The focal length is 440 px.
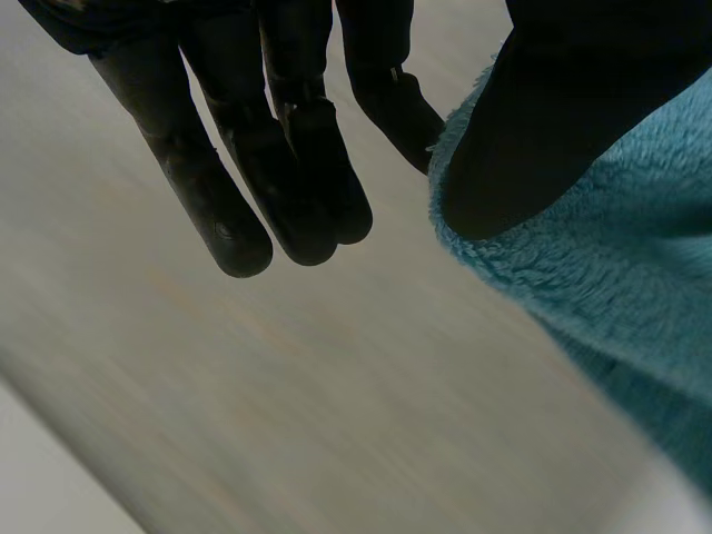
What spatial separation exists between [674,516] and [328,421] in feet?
1.247

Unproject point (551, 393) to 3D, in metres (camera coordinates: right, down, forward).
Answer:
(0.219, 0.138, 0.490)

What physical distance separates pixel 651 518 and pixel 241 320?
19.33 inches

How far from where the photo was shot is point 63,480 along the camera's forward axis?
0.521 meters

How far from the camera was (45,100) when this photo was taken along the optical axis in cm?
52.1

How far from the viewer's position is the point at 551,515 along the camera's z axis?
18.42 inches

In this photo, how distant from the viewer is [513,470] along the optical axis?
48.2cm

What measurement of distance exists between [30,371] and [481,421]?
0.541m

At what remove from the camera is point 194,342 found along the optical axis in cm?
51.0

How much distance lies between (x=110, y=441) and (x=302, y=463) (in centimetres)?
23.5

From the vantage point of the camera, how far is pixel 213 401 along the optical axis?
0.513 meters

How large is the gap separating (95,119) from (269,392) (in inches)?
15.12

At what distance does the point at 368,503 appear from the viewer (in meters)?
0.493

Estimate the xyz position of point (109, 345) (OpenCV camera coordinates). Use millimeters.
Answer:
(-296, 89, 519)

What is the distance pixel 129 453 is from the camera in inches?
20.55

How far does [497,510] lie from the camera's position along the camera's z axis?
0.475 m

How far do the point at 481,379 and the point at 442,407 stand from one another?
0.055m

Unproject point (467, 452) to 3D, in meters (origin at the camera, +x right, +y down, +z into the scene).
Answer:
(0.125, 0.205, 0.491)
